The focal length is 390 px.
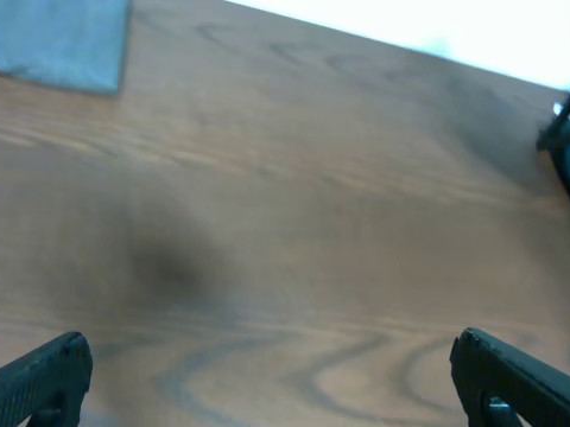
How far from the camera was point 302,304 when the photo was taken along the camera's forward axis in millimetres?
367

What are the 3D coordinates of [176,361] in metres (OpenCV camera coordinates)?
(-0.086, 0.117, 0.302)

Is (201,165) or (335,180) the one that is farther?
(335,180)

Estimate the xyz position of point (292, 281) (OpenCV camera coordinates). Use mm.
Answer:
(7, 66, 376)

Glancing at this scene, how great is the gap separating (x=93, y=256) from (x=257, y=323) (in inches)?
6.01

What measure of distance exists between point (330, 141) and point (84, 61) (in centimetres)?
30.1

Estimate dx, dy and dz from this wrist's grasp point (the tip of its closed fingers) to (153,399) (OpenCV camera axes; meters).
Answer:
(-0.094, 0.105, 0.188)

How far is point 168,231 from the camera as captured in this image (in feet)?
1.179

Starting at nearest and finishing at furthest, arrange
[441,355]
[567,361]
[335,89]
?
[441,355], [567,361], [335,89]

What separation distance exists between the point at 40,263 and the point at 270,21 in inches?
19.30

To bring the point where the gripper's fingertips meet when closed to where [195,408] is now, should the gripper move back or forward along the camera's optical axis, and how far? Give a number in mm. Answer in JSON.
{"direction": "forward", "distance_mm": 195}

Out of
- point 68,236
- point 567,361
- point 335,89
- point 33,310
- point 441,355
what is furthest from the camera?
point 335,89

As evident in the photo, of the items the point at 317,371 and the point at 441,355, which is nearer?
the point at 317,371

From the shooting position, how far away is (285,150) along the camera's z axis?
46.9cm

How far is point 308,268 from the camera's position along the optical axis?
0.390 metres

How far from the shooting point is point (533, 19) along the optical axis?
698 mm

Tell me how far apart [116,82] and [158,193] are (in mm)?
147

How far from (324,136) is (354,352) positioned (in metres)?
0.273

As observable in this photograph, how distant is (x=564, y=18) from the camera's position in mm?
703

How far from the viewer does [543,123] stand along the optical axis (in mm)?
733

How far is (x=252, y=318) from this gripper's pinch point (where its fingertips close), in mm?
256

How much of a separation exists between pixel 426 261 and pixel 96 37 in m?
0.456

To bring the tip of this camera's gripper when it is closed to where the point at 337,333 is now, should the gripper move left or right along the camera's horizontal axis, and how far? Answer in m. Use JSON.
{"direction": "right", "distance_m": 0.053}

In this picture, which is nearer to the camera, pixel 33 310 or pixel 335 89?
pixel 33 310

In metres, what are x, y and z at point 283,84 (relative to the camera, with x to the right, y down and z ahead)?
(-0.003, -0.178, 0.535)

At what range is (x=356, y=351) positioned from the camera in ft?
1.180

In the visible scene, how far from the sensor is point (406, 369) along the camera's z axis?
1.206 feet
